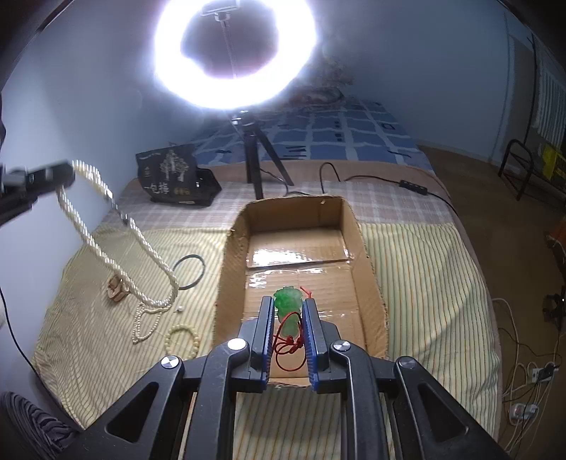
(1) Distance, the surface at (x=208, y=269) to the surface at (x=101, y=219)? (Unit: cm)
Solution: 51.6 centimetres.
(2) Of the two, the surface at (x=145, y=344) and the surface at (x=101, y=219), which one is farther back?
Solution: The surface at (x=101, y=219).
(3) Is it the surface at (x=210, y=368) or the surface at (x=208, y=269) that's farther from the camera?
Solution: The surface at (x=208, y=269).
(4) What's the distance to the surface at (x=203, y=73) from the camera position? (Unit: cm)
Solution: 26.7 centimetres.
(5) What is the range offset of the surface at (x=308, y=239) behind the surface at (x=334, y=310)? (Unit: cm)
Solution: 8.5 centimetres.
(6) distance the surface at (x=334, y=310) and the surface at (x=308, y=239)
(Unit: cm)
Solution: 13.0 centimetres.
